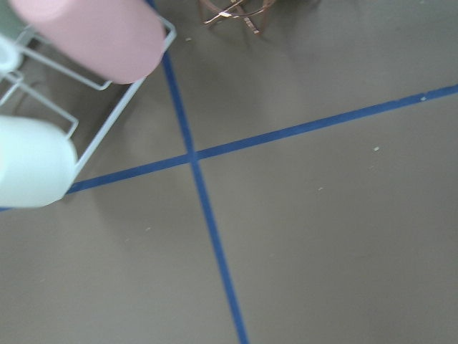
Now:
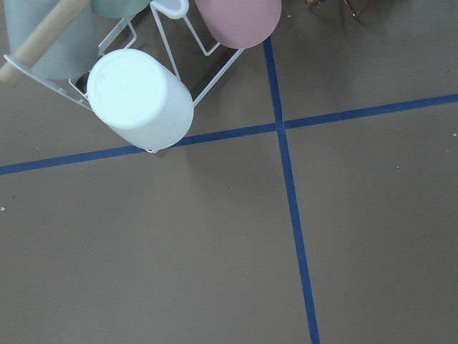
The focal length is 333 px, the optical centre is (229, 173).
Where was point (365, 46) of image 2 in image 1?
[273, 63]
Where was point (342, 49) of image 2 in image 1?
[249, 69]
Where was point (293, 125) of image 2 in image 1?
[207, 154]
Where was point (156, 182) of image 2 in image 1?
[63, 232]
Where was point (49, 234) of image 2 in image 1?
out of view
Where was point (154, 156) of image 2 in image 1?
[60, 203]
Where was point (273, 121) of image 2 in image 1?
[185, 152]
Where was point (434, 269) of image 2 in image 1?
[367, 290]
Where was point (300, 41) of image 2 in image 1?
[205, 64]
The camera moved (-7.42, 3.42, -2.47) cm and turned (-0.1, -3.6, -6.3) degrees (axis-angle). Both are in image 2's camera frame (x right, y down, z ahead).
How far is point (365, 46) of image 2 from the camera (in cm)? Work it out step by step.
In image 1: (273, 63)
Lens distortion: small
Corrected for the turn = (273, 63) rotated by (0.1, 3.6, 6.3) degrees = (307, 68)
Shift in x = 307 − 365 = -58 px
Pixels from centre = 307 − 229 = 78 px
Depth = (focal length × move right − pixels from centre × move ahead) ÷ shift = (333 × (-7.42) − 78 × (-2.47)) ÷ (-58) = (-2470.86 − (-192.66)) ÷ (-58) = -2278.2 ÷ (-58) = 39.3 cm
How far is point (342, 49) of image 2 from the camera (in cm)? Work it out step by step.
In image 1: (249, 69)
Lens distortion: small
Corrected for the turn = (249, 69) rotated by (0.1, 3.6, 6.3) degrees = (282, 72)
Shift in x = 282 − 342 = -60 px
Pixels from centre = 282 − 229 = 53 px
Depth = (focal length × move right − pixels from centre × move ahead) ÷ shift = (333 × (-7.42) − 53 × (-2.47)) ÷ (-60) = (-2470.86 − (-130.91)) ÷ (-60) = -2339.95 ÷ (-60) = 39.0 cm
